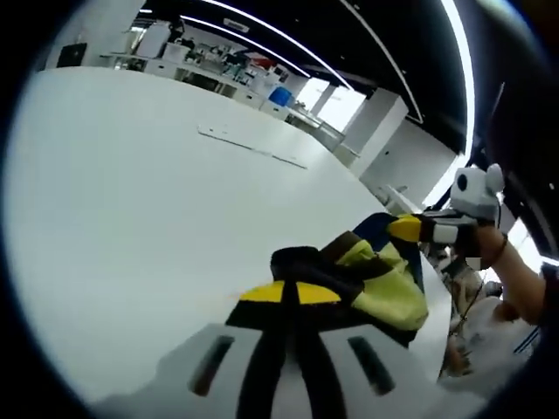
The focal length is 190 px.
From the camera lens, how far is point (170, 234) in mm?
133

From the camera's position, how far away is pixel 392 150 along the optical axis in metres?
4.67

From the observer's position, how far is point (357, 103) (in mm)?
5061

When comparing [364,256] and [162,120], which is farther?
[162,120]

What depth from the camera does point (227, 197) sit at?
217mm

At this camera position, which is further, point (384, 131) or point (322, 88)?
point (322, 88)

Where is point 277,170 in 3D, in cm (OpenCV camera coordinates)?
(-2.1, -6.9, 36.7)

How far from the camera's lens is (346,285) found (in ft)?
0.39

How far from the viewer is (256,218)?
216 mm

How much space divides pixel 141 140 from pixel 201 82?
10.005 ft

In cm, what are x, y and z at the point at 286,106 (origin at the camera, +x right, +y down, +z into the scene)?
(-2.7, -144.4, 245.1)

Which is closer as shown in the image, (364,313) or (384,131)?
(364,313)

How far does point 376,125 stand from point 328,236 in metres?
4.57

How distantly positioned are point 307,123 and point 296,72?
17.662ft

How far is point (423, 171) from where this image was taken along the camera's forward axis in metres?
3.94

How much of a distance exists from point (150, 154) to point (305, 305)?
248 mm

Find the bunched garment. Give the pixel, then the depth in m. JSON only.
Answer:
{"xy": [384, 279], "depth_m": 0.128}

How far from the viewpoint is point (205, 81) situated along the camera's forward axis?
2.29 metres
